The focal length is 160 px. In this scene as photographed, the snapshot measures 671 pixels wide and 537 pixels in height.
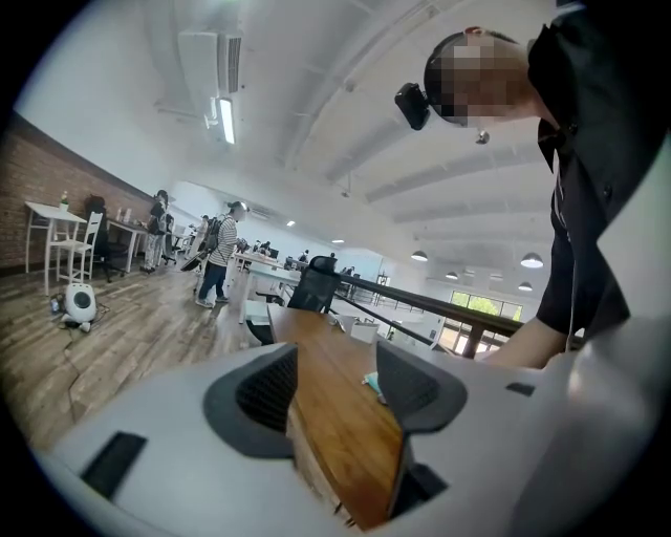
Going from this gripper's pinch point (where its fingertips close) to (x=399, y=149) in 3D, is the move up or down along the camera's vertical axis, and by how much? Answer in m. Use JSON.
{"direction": "up", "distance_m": 2.404}

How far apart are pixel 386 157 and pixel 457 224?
3.10m

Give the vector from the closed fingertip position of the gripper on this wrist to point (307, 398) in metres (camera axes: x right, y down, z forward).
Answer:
(-0.071, 0.236, 0.169)

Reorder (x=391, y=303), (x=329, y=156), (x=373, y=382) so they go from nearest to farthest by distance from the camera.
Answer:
(x=373, y=382) < (x=329, y=156) < (x=391, y=303)

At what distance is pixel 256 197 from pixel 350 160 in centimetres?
254.5

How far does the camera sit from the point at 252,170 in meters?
3.44

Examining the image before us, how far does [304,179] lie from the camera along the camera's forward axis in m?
4.08

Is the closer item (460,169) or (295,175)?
(460,169)

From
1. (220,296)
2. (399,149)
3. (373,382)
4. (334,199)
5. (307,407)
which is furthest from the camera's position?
(334,199)

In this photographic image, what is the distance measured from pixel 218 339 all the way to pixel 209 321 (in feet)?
1.36

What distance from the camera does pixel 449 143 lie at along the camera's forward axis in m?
2.05

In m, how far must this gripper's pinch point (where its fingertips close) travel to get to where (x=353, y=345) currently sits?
0.60

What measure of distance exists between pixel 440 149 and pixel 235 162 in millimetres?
4697

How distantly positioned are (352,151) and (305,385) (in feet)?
12.89

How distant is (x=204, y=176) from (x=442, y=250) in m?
8.04

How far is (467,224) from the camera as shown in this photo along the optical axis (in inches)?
152.16

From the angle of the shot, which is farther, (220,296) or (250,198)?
(250,198)

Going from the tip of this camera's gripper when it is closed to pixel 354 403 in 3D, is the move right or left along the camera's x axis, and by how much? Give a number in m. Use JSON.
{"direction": "right", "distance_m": 0.035}

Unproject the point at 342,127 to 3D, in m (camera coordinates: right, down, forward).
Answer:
(0.109, -2.595, 2.394)

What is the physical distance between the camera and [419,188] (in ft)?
11.68

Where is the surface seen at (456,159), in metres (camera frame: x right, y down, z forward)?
(2.417, -2.126, 2.349)

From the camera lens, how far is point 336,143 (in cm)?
284.7

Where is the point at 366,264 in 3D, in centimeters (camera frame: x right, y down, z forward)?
(110.7, -1.7, 575.1)

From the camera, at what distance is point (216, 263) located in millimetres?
1941

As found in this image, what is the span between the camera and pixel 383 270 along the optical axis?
18.867 ft

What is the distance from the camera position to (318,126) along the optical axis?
2435 millimetres

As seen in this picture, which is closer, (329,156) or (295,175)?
(329,156)
